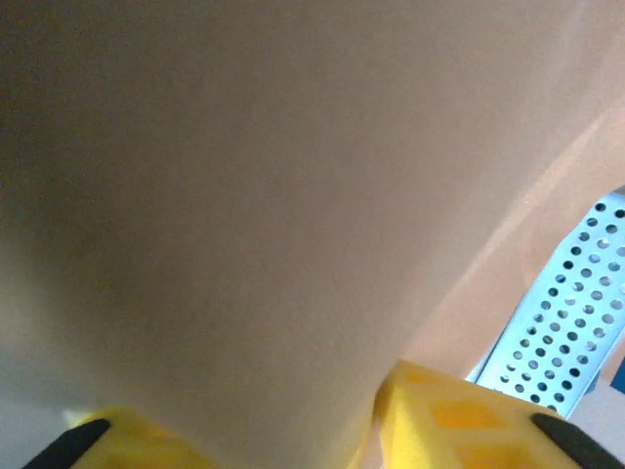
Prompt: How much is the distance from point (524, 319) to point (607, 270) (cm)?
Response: Looks like 8.7 centimeters.

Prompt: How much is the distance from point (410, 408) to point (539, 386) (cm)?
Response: Looks like 39.9 centimeters.

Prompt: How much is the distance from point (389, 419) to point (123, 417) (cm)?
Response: Looks like 4.7 centimeters.

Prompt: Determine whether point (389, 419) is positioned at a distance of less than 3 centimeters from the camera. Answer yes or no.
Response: no

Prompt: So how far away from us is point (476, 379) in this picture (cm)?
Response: Around 41.4 centimeters.

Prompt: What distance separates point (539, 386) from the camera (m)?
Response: Depth: 0.382 meters.

